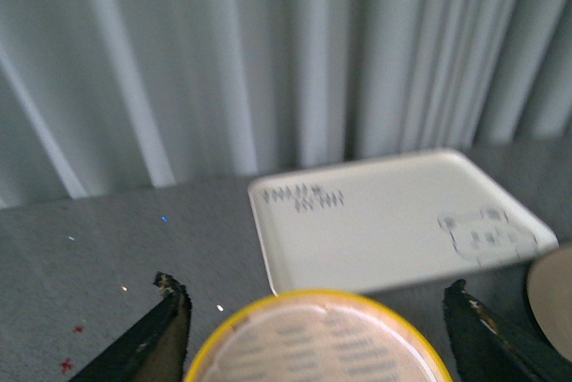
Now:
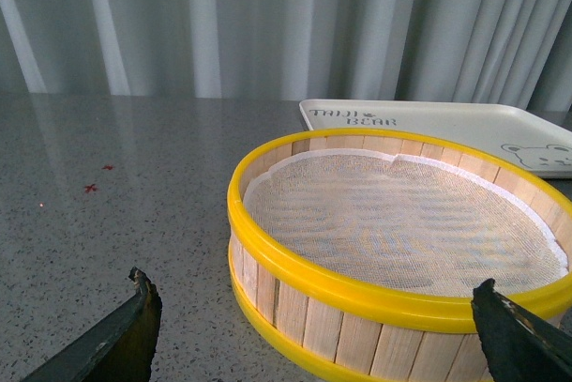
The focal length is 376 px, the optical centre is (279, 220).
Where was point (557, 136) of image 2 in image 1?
[491, 192]
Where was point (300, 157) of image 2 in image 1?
[243, 331]
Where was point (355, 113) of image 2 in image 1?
[304, 187]
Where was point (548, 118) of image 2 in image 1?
[486, 162]
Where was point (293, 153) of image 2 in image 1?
[235, 331]
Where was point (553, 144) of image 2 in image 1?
[487, 203]
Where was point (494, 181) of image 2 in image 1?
[408, 340]
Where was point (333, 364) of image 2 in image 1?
out of view
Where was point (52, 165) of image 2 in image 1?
[27, 335]
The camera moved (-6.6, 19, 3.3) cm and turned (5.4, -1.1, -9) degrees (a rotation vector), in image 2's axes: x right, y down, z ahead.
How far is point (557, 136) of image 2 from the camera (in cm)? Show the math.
Same point in image 1: (491, 192)
Lens distortion: small
Without the rotation = (491, 192) rotated by (-5.4, 1.1, 9) degrees = (500, 262)
Parallax in y = 262 - 136 = 126 px
Pixels from centre = 262 - 220 = 42 px
Depth = (focal length · move down - pixels from centre · move ahead) / parallax = (376 · 19 - 42 · 3.3) / 126 = (7144 - 138.6) / 126 = 7005.4 / 126 = 55.6 cm
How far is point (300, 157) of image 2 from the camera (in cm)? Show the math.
Same point in image 1: (243, 331)
Lens distortion: small
Without the rotation = (243, 331) rotated by (-5.4, 1.1, 9) degrees = (229, 364)
Parallax in y = 364 - 157 = 207 px
Pixels from centre = 364 - 220 = 144 px
Depth = (focal length · move down - pixels from centre · move ahead) / parallax = (376 · 19 - 144 · 3.3) / 207 = (7144 - 475.2) / 207 = 6668.8 / 207 = 32.2 cm
